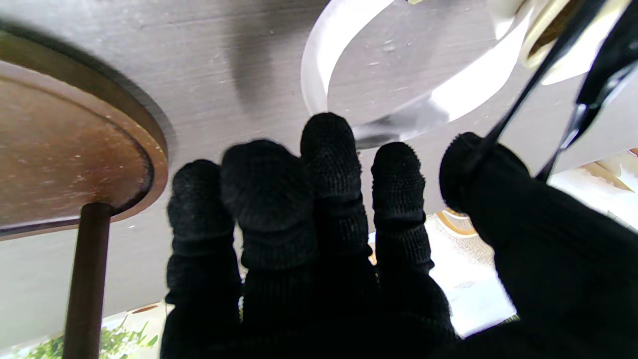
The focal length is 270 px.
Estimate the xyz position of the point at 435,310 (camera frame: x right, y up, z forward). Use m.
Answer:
(0.039, -0.048, 0.097)

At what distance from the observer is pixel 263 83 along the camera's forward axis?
0.142 metres

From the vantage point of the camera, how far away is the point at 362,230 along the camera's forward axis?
0.303 feet

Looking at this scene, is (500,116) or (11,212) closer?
(11,212)

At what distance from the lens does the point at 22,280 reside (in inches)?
8.93

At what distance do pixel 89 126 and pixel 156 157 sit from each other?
1.20 inches

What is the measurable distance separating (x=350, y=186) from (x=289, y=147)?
115mm

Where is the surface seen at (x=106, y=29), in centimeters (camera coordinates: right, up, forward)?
(-8.1, 5.5, 10.0)

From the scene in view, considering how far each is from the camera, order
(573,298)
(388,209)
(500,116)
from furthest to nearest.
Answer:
(500,116) → (388,209) → (573,298)

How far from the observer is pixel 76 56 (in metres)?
0.104

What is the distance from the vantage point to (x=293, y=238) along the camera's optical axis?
0.070 meters

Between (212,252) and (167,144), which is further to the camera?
(167,144)

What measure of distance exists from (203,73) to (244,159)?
0.288ft

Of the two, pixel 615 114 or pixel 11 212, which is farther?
pixel 615 114

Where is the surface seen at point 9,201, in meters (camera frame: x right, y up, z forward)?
(-0.162, -0.013, 0.136)

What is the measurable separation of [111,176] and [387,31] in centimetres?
16.5

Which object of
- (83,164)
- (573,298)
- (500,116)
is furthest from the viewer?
(500,116)

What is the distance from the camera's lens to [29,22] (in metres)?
0.090

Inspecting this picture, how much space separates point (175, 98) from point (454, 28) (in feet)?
0.502

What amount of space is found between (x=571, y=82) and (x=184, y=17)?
0.307m

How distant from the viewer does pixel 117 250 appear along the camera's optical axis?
0.235m

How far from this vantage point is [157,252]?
263 millimetres

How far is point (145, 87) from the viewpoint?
0.404 feet
